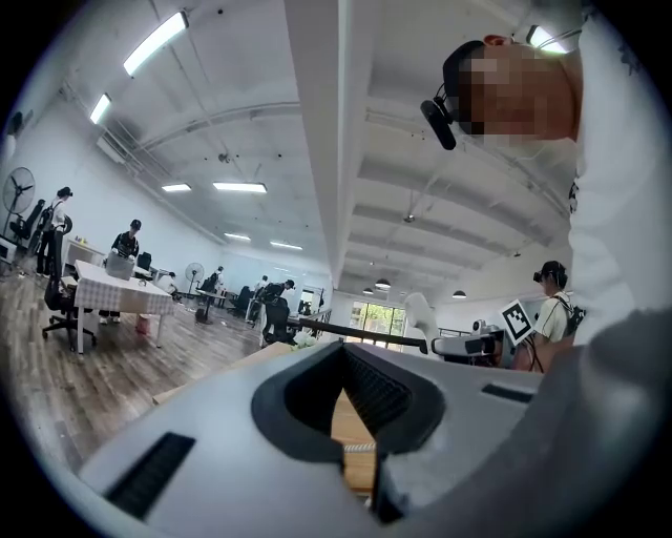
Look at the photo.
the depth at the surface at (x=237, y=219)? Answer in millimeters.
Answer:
5430 mm.
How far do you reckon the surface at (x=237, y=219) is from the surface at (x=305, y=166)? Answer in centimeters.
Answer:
I get 411.5 cm.
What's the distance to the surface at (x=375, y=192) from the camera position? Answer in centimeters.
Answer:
335.3 cm.
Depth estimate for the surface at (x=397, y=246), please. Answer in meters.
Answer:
It's roughly 5.240 m from the lens.
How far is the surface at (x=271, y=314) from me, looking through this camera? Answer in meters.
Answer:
It's roughly 2.513 m from the lens.
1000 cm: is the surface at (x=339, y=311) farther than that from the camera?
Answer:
no
